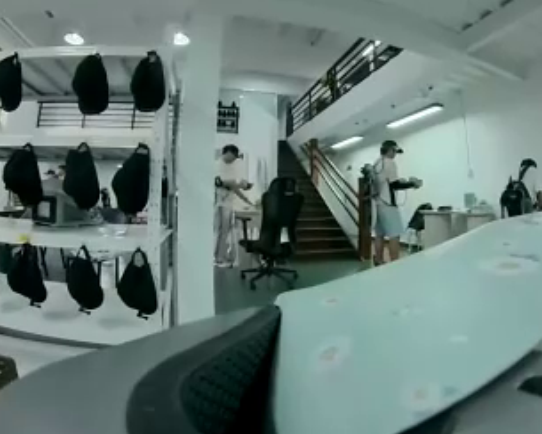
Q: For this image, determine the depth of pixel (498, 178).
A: 287cm
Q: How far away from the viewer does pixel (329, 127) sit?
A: 470cm
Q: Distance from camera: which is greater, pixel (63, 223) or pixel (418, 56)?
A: Pixel (418, 56)
